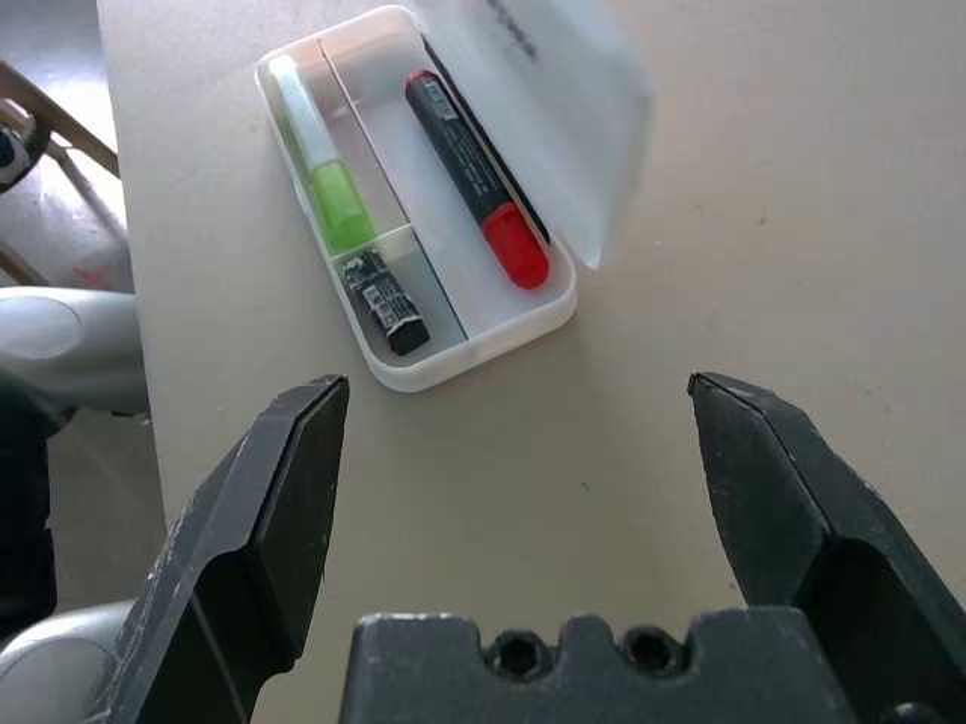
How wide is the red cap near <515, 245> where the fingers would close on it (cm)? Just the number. 1.6
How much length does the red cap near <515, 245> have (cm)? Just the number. 3.5
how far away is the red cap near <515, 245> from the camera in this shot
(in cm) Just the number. 23.6
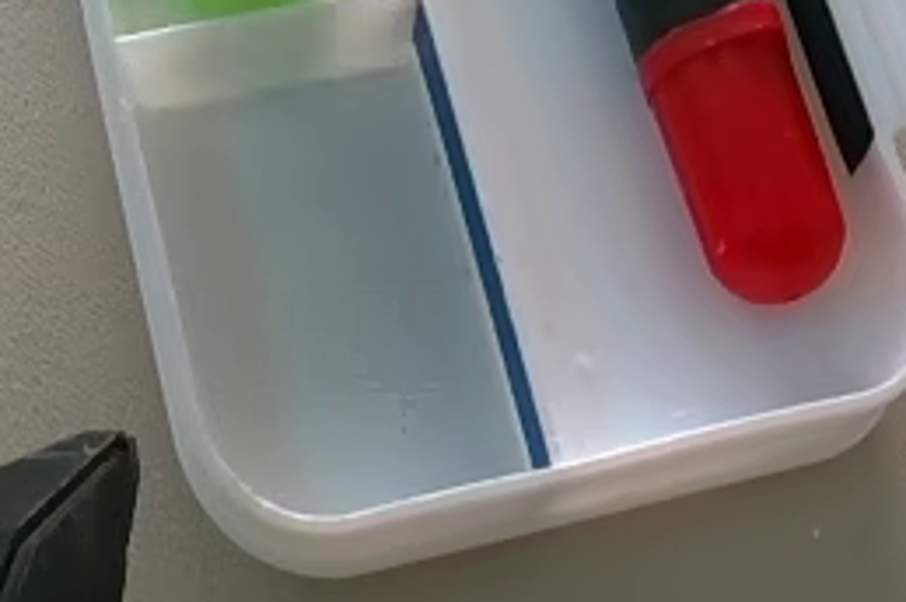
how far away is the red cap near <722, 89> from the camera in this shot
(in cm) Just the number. 16.1
